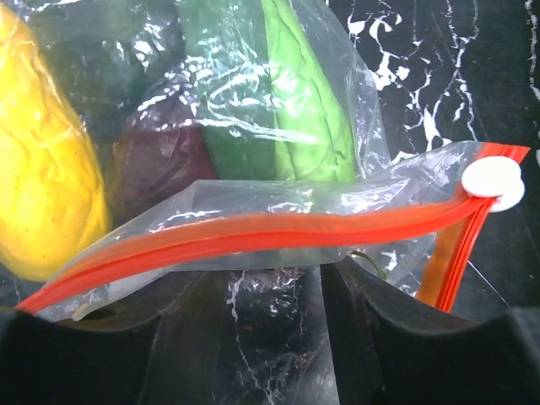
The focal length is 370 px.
distance camera the point at (333, 233)
Use centimetres. Number only.
9.4
distance camera the point at (95, 224)
Use centimetres. Number only.
12.5
distance camera the point at (198, 231)
Use centimetres. Number only.
9.4
